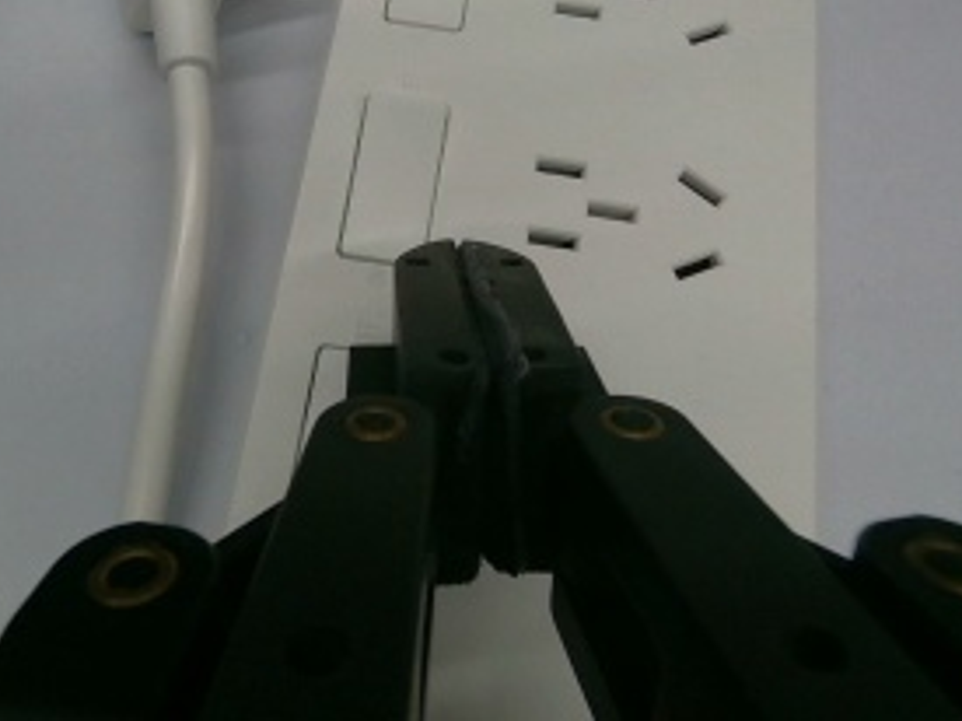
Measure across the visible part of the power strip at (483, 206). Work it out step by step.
True size ≈ 8.6 cm
Endpoints: (299, 206), (813, 206)
Size in pixels = 813 - 299 = 514 px
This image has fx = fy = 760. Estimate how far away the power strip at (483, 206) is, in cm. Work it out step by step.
Distance from the camera = focal length * true size / size in pixels = 760 * 8.6 / 514 = 12.7 cm
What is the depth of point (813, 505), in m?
0.112
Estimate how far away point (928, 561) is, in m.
0.060
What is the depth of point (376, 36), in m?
0.134
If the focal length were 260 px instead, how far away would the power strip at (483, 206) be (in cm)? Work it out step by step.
Distance from the camera = focal length * true size / size in pixels = 260 * 8.6 / 514 = 4.4 cm
